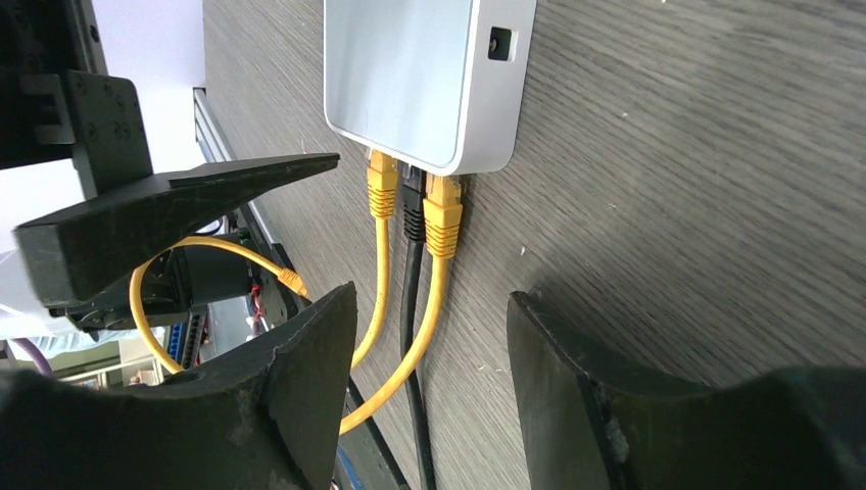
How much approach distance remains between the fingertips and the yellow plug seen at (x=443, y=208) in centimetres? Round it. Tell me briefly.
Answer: 3 centimeters or so.
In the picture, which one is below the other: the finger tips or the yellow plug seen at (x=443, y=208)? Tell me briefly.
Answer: In the picture, the finger tips are below the yellow plug seen at (x=443, y=208).
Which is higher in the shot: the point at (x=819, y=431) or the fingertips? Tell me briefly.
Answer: In the shot, the fingertips appear higher than the point at (x=819, y=431).
